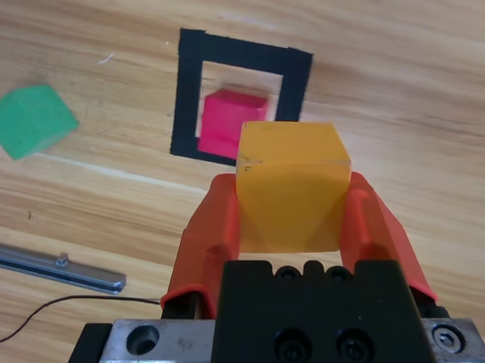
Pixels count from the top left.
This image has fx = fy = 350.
1. Reading across the image the way English is read, which one comes later, the yellow cube at (292,164) or the green cube at (30,117)?
A. the yellow cube B. the green cube
A
2. If a point cloud filter discards everything beyond a cutoff distance, which of the yellow cube at (292,164) or the green cube at (30,117) could survive while the other is cut?
A. the yellow cube B. the green cube
A
3. Sweeping a sheet leftward across the whole view, which ends up covered last: the yellow cube at (292,164) or the green cube at (30,117)?
A. the green cube B. the yellow cube
A
4. If a photographer sorted just the yellow cube at (292,164) and the green cube at (30,117) into near and far layers, would the yellow cube at (292,164) go in the foreground or the background?
A. the background B. the foreground
B
5. Sliding a ruler held flat across the picture from its bottom edge upward, which of the red cube at (229,108) or the yellow cube at (292,164) does the ruler reach first?
A. the red cube B. the yellow cube
B
